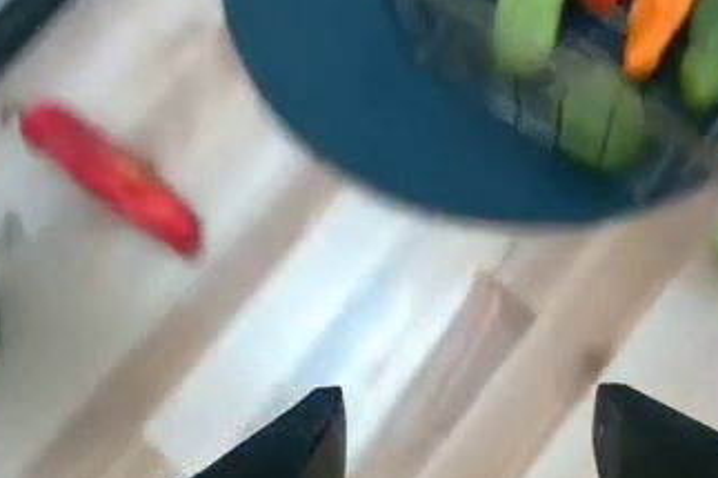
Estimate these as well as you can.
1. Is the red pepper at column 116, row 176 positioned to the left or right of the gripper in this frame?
left
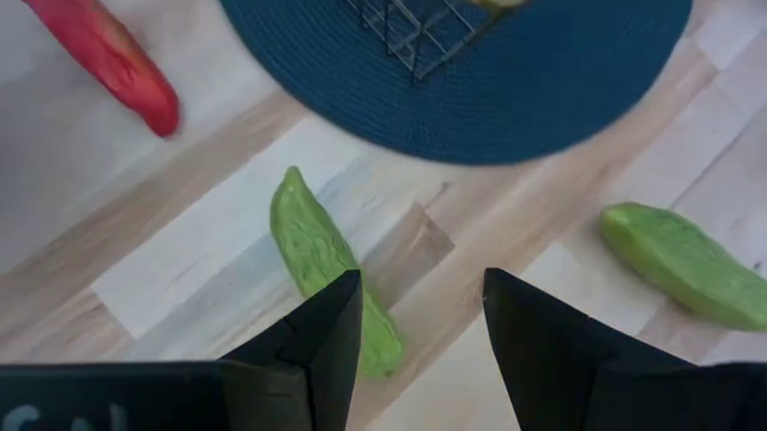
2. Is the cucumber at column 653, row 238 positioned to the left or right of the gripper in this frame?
right
